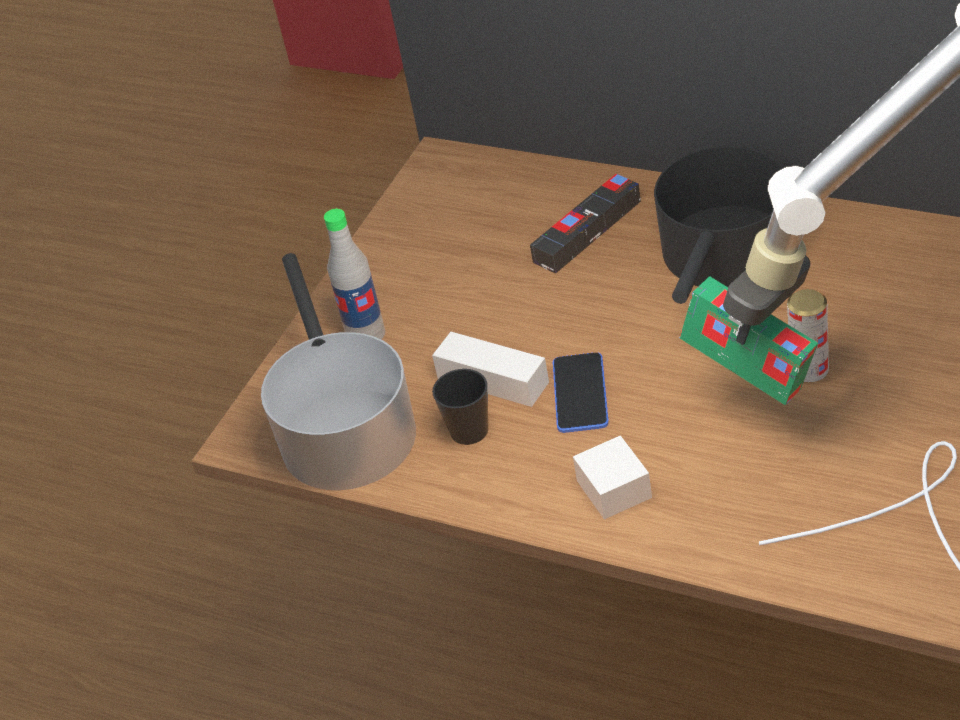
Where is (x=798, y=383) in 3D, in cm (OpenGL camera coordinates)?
(41.0, -3.0, -229.9)

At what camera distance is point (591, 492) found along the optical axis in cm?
236.0

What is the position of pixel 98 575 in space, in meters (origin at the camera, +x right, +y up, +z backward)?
(-0.766, -0.433, -3.585)

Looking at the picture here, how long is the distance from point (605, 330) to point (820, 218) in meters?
0.555

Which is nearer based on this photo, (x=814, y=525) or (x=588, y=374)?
(x=814, y=525)

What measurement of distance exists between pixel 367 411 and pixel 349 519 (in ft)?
3.475

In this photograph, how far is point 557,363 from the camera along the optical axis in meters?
2.572

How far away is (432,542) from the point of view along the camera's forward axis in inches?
138.31

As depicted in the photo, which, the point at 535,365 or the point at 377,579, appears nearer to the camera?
the point at 535,365

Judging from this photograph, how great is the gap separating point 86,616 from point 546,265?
1341 mm

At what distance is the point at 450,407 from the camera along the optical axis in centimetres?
243.0

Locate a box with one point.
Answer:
(762,351)

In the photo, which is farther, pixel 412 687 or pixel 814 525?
pixel 412 687

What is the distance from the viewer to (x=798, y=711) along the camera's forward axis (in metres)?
3.103

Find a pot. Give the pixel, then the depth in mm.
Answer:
(336, 401), 2591 mm

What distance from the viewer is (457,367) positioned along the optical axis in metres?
2.552

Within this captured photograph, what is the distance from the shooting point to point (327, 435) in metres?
2.388

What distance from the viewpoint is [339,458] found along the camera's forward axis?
7.942ft

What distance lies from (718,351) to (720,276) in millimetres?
317
